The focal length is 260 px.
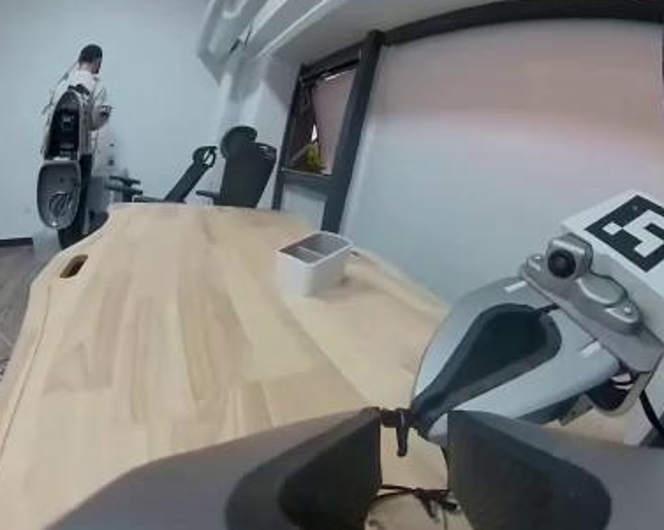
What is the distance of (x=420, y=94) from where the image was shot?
3.683 feet

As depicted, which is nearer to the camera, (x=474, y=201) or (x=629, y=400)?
(x=629, y=400)

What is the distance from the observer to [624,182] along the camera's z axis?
45.6 centimetres

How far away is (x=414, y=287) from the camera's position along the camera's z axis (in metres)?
0.611

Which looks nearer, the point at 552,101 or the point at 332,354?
the point at 332,354

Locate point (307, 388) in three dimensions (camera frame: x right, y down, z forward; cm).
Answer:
(-3.0, 12.8, 26.8)

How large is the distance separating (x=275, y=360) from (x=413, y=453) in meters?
0.182

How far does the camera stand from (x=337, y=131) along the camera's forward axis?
1.905 m

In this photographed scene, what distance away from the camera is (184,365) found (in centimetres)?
27.6

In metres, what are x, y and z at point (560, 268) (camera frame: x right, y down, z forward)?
(0.129, 0.000, 0.115)

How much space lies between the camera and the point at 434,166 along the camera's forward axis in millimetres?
1067

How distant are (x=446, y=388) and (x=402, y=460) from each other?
0.135 metres

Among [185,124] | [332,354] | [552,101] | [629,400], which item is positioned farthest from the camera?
[185,124]

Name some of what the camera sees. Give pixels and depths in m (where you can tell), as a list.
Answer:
- chair [240,168]: 1.317 m
- person [92,88]
- small tray [316,259]

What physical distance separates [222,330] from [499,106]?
1.112 metres

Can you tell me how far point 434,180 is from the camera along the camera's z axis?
3.505ft

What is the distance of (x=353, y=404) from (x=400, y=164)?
3.994 feet

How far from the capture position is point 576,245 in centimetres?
10.8
